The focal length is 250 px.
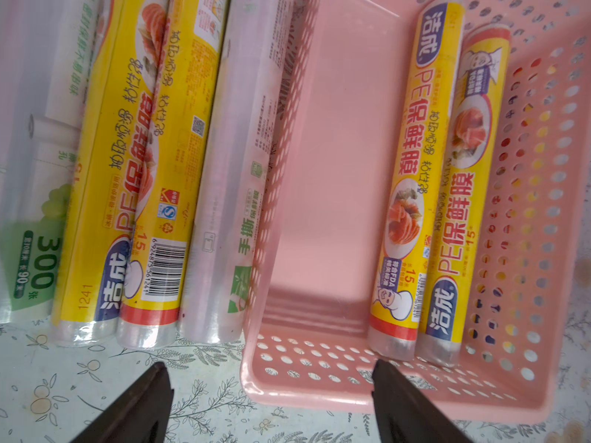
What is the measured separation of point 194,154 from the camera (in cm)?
17.1

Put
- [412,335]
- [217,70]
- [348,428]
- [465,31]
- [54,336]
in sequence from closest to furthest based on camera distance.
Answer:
[54,336] → [217,70] → [412,335] → [348,428] → [465,31]

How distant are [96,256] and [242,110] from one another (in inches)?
5.13

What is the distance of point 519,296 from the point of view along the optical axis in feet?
0.804

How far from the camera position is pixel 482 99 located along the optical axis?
0.829 ft

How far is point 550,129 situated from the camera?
9.94 inches

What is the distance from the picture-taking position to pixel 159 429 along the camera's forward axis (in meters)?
0.078

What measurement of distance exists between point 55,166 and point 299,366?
0.194 m

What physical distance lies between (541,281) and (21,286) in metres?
0.387

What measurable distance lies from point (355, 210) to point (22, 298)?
9.90 inches

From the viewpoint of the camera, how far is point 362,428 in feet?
0.811

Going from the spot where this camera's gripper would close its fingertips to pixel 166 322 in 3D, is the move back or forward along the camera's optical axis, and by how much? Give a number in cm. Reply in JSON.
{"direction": "forward", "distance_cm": 6.8}

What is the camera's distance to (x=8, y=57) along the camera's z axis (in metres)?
0.127

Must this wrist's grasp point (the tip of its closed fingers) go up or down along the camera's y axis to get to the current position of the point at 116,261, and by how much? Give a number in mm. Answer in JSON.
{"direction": "up", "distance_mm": 29}

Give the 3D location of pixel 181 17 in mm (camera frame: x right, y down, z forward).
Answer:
(-78, -130, 167)

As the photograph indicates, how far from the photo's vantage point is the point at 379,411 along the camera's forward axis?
0.089 meters

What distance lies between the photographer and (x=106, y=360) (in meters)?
0.176

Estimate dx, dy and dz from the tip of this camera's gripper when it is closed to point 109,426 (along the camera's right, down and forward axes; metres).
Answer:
(-0.040, -0.004, -0.036)

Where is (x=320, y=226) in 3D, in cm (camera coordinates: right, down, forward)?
(2.1, 0.5, 23.4)

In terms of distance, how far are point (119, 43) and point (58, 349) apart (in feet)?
0.674

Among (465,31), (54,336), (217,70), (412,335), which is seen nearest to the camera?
(54,336)

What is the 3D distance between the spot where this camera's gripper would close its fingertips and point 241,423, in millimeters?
165

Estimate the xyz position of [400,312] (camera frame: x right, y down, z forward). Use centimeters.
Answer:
(9.0, 7.5, 22.1)

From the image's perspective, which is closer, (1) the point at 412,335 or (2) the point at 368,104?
(1) the point at 412,335

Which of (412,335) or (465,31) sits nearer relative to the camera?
(412,335)

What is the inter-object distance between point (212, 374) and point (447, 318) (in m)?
0.214

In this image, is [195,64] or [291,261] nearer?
[195,64]
